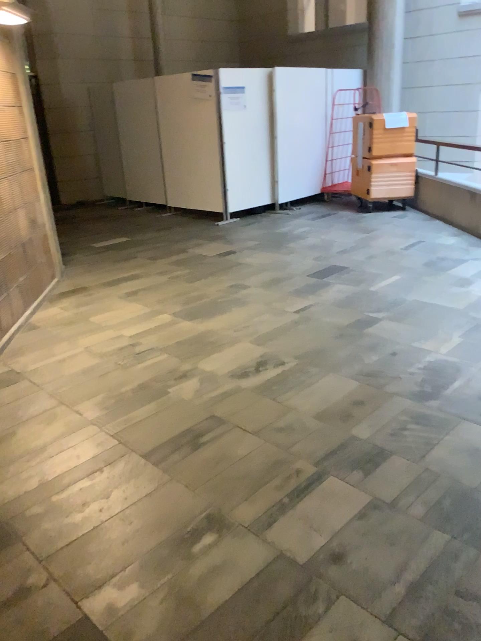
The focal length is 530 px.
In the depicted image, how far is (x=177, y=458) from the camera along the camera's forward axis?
7.89 feet

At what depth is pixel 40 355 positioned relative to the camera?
3.53 m

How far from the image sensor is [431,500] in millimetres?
2047

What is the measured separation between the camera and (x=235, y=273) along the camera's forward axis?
196 inches

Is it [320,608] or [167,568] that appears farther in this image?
[167,568]

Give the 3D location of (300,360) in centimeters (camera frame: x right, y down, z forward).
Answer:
(37, 29, 325)

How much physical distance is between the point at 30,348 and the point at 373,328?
2355mm

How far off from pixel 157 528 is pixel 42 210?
363 centimetres

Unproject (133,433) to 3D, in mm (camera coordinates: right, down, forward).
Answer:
(-524, 588, 2615)

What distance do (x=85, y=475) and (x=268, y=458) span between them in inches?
31.5

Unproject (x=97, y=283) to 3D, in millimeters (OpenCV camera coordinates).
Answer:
(-1309, -282, 4918)

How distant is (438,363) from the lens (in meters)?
3.12

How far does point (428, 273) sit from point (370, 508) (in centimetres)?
309

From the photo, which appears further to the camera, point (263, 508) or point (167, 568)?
point (263, 508)

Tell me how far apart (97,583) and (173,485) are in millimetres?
520

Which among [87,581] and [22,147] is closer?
[87,581]

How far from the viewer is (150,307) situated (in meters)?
4.27

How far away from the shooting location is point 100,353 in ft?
11.6

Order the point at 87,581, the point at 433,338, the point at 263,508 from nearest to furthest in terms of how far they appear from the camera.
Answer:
1. the point at 87,581
2. the point at 263,508
3. the point at 433,338

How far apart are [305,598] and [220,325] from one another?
7.68ft

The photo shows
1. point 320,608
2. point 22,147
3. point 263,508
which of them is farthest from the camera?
point 22,147

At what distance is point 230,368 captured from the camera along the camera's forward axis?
322cm

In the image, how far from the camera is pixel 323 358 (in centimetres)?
327
